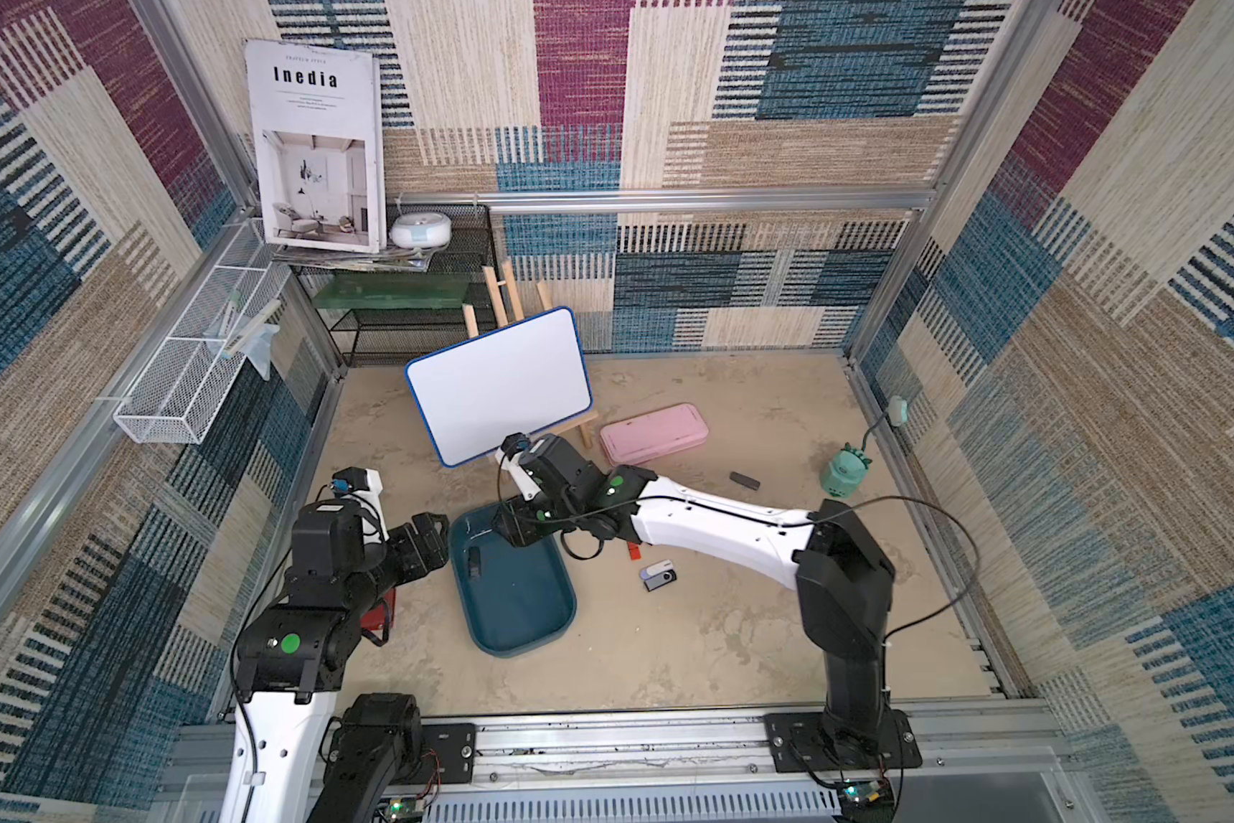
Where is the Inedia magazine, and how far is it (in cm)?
(320, 110), 77.2 cm
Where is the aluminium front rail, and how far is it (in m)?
(681, 768), 0.743 m
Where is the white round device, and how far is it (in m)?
(416, 229), 0.888 m
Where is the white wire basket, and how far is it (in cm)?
(176, 397), 71.5 cm
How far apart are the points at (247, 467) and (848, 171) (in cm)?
116.2
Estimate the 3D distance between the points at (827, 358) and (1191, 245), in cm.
67.0
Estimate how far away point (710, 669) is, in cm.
82.1
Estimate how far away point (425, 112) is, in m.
0.85
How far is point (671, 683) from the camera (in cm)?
81.1
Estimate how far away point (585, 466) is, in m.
0.66
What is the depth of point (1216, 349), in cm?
56.0
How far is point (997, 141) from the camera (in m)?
0.84
